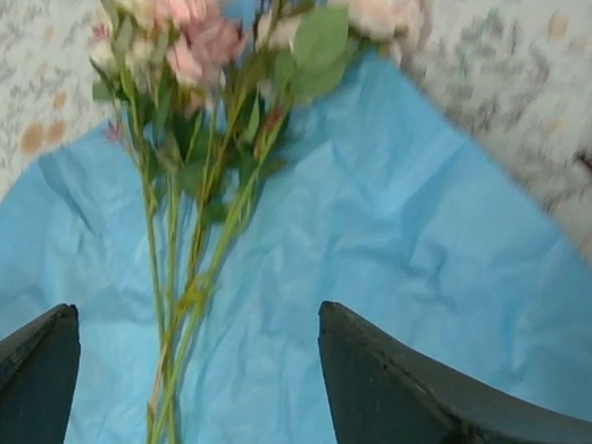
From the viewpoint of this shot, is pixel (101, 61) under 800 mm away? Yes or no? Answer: yes
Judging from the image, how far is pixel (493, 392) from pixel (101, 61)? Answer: 493 mm
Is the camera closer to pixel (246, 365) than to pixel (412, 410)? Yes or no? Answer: no
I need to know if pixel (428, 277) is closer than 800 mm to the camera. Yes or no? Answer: yes
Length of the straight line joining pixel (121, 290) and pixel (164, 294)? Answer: 55 mm
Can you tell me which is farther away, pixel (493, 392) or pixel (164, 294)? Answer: pixel (164, 294)
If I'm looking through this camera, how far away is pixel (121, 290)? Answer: 500 mm
